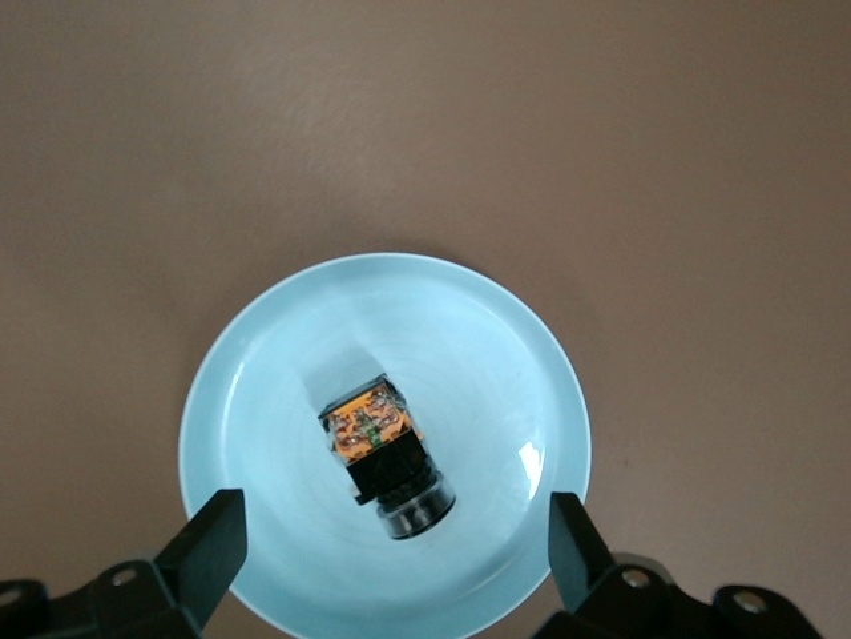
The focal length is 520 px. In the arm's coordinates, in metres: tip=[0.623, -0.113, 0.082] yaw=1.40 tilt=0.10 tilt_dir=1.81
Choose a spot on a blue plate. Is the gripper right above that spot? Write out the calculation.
Blue plate: at (267, 361)
Spot straight below the gripper: (393, 464)
Offset right in the image: about -0.057 m
Offset up in the image: about 0.043 m
Image right, in the arm's axes = (cos(yaw), sin(yaw)) = (cos(1.40), sin(1.40)) = (0.170, 0.985)
Image up, in the arm's axes = (-sin(yaw), cos(yaw)) = (-0.985, 0.170)
Move = offset right * image right + offset up * image up = -0.057 * (0.170, 0.985) + 0.043 * (-0.985, 0.170) = (-0.052, -0.049) m
Goal = tip + move = (0.623, -0.113) + (-0.052, -0.049) = (0.571, -0.162) m
Distance to move = sqrt((-0.052)^2 + (-0.049)^2) = 0.071 m
Lined up (within 0.02 m)? 0.071 >= 0.02, so no
